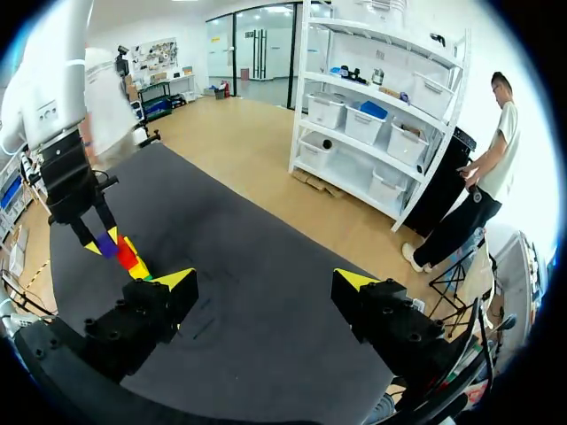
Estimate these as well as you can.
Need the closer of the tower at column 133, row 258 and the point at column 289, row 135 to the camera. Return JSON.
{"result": "tower at column 133, row 258"}
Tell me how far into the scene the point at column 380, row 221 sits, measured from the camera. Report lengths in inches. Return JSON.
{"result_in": 54.7}
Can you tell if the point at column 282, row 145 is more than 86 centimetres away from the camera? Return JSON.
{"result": true}
